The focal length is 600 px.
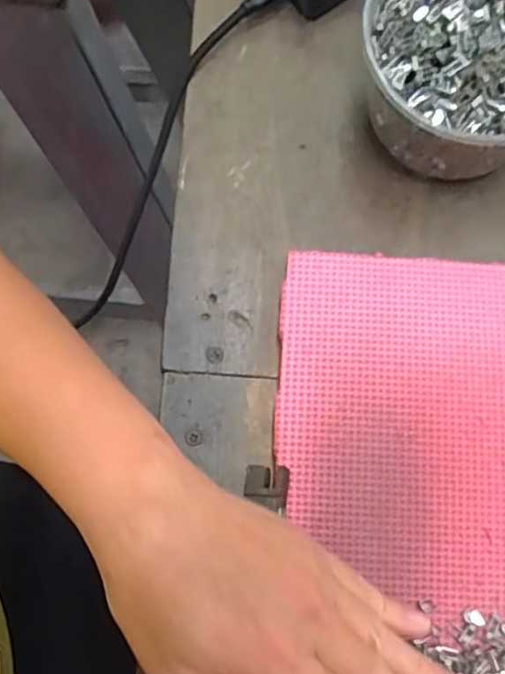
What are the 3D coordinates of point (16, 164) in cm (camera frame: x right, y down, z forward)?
(-44.1, -30.8, 118.6)

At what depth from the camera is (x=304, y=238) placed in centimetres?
34.7

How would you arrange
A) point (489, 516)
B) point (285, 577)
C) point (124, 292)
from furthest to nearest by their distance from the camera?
point (124, 292) > point (489, 516) > point (285, 577)

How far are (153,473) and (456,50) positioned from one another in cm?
24.4

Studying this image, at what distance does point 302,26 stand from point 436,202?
0.134 meters

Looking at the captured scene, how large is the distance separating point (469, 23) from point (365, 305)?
0.139m

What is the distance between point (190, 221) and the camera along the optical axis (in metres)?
0.347

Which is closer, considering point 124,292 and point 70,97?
point 70,97

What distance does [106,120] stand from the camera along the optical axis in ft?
2.075

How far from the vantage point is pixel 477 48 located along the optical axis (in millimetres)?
312

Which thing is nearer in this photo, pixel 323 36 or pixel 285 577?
pixel 285 577

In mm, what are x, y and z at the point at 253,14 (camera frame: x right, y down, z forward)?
(0, -183, 388)

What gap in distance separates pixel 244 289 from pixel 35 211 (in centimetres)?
98.8

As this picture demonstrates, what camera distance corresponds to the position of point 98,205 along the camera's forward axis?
717 mm

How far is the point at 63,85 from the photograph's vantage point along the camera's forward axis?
602 mm

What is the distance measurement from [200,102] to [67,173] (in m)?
0.365

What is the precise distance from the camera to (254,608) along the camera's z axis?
0.196 metres

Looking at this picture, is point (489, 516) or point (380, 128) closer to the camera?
point (489, 516)

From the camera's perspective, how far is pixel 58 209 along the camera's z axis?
1.194 m

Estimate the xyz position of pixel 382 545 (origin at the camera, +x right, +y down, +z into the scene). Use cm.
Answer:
(6.2, 10.0, 27.2)

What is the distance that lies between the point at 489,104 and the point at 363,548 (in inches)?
8.52

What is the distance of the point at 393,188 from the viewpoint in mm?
358

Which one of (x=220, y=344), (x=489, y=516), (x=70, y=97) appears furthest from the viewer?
(x=70, y=97)
